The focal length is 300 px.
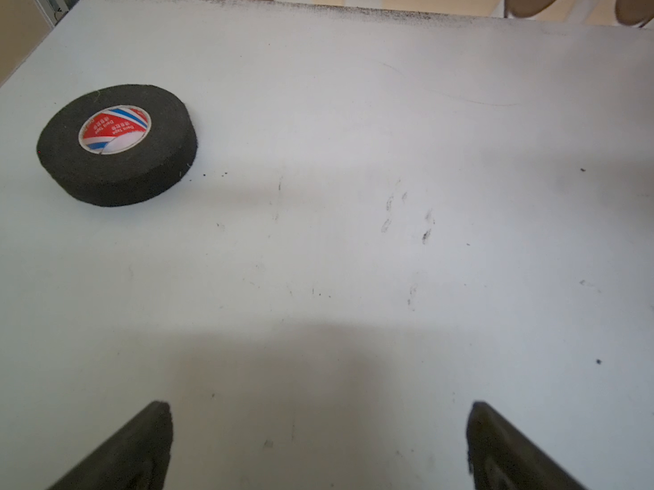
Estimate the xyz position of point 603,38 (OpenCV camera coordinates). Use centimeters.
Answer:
(29.0, -20.3, 32.3)

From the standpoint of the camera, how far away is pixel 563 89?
272mm

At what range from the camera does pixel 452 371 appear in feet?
0.475

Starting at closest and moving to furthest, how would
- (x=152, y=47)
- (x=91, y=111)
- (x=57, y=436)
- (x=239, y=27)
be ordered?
(x=57, y=436) → (x=91, y=111) → (x=152, y=47) → (x=239, y=27)

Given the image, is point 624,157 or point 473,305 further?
point 624,157

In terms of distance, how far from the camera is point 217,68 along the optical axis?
0.260m

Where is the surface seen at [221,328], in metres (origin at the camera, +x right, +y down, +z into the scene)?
(-0.053, 0.039, 0.149)

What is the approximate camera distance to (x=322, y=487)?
120mm

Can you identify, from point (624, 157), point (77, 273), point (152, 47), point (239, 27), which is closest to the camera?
point (77, 273)

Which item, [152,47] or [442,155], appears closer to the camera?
[442,155]

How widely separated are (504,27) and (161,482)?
1.440 feet

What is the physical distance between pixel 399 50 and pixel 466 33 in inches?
3.27

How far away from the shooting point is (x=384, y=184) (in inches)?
7.97

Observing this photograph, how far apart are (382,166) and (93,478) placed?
0.651 ft

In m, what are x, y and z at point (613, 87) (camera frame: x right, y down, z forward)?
(0.258, -0.133, 0.277)

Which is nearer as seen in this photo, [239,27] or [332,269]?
[332,269]

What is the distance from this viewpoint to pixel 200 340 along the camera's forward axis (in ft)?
0.477

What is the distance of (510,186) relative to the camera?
20.8 centimetres

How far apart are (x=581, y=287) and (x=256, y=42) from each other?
31.4cm

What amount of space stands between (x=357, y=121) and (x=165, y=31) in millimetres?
214

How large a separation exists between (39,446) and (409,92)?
30.7cm

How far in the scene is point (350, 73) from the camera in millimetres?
266

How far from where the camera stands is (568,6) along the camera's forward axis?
0.355 meters
